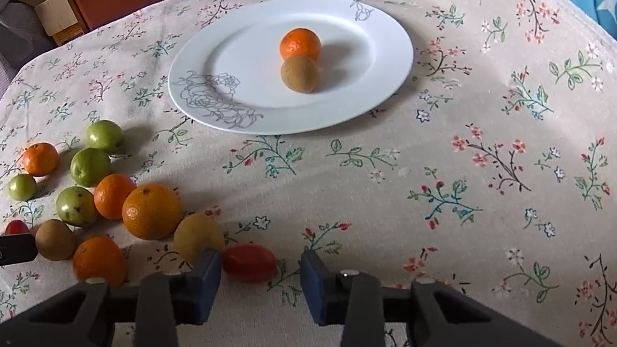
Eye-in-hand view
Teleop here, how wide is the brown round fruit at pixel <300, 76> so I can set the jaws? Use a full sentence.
The brown round fruit at pixel <300, 76> is roughly 2.8 cm across.
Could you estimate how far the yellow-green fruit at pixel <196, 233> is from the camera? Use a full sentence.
Looking through the camera, the yellow-green fruit at pixel <196, 233> is about 17.3 cm away.
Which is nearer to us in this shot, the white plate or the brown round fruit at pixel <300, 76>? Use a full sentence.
Out of the white plate and the brown round fruit at pixel <300, 76>, closest to the camera is the brown round fruit.
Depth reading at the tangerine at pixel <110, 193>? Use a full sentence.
The distance between the lens and the tangerine at pixel <110, 193> is 20.2 cm.
